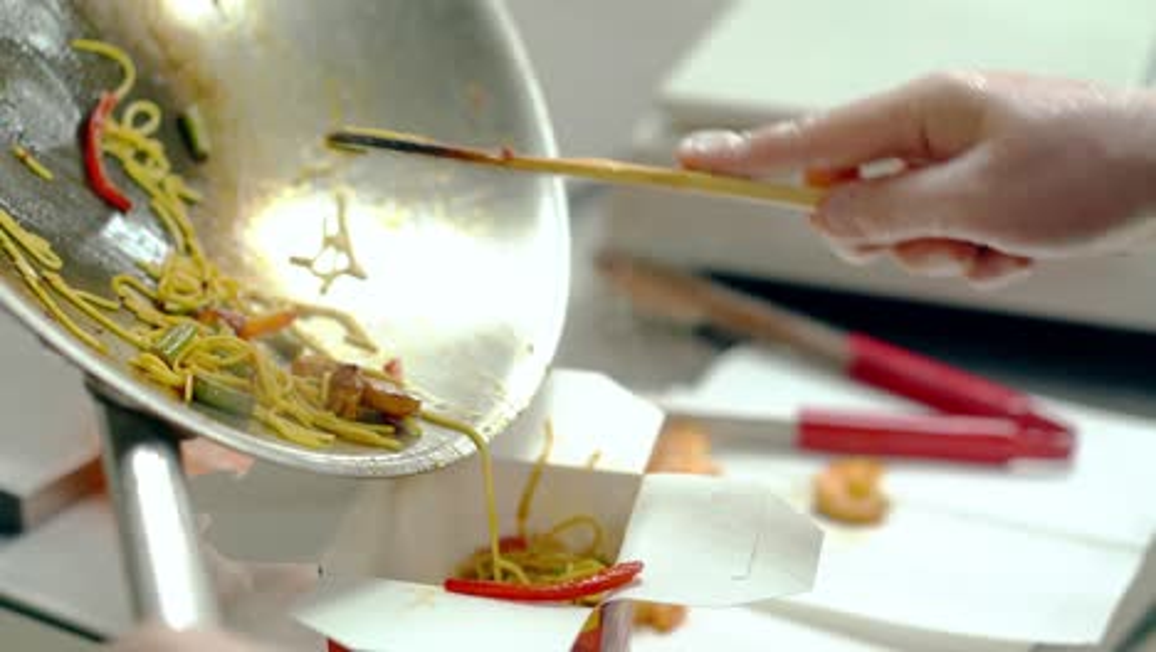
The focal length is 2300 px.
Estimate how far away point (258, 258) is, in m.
0.874
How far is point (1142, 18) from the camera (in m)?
1.216
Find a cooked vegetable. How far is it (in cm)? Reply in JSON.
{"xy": [97, 156], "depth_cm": 83.1}
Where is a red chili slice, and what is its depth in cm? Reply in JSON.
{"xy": [552, 591], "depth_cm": 79.0}
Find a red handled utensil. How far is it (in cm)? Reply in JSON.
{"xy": [868, 364], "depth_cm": 111.7}
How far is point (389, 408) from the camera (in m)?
0.805
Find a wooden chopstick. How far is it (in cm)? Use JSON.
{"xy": [584, 166], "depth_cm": 86.9}
